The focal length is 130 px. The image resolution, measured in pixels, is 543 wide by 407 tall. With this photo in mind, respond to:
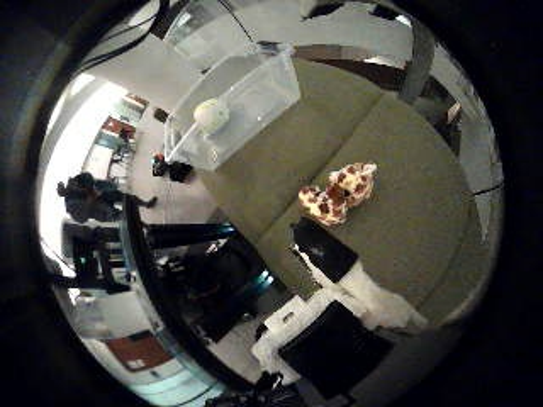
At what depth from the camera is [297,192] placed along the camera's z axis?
34.5 cm

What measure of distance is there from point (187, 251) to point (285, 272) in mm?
630

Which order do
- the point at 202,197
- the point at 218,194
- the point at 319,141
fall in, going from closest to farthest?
the point at 319,141
the point at 218,194
the point at 202,197

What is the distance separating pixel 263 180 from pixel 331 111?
31.1cm

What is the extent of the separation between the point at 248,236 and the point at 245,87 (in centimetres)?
41.6

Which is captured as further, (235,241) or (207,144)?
(235,241)

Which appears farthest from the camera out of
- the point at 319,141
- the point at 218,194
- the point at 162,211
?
the point at 162,211

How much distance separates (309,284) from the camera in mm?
297

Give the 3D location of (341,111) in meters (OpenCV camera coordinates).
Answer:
(0.226, -0.279, 0.313)

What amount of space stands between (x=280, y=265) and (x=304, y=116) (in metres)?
0.46

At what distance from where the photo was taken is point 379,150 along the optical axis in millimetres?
264

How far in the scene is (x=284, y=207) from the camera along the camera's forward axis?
357 mm

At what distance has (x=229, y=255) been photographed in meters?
0.52

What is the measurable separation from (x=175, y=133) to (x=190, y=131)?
257mm

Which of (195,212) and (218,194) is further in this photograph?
(195,212)

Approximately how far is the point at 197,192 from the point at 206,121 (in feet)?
3.92

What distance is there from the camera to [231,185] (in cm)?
42.9

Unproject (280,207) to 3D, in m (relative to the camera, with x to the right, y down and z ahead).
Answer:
(0.032, 0.021, 0.360)

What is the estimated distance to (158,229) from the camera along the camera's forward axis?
243 mm

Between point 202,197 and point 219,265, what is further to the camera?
point 202,197

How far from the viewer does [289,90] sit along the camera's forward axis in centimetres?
30.1

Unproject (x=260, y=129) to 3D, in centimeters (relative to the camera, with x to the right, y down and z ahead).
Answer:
(-3.0, -23.7, 39.7)

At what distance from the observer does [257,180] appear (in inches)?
15.37
